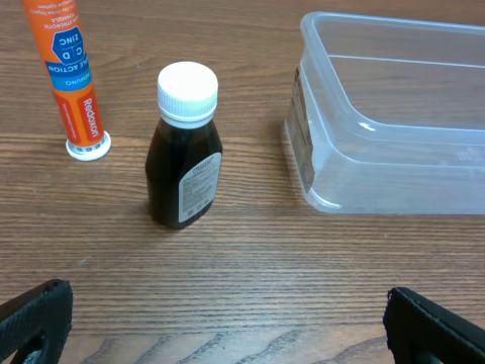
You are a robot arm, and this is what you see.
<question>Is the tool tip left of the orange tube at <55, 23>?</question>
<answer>No.</answer>
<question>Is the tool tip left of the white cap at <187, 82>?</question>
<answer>No.</answer>
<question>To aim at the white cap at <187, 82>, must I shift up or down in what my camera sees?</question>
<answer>Up.</answer>
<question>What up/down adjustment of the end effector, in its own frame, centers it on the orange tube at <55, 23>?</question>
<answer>Up: 72 mm.</answer>
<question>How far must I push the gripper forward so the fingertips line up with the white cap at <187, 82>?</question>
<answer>91 mm.</answer>
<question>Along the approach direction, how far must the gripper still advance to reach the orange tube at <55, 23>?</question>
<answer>124 mm.</answer>
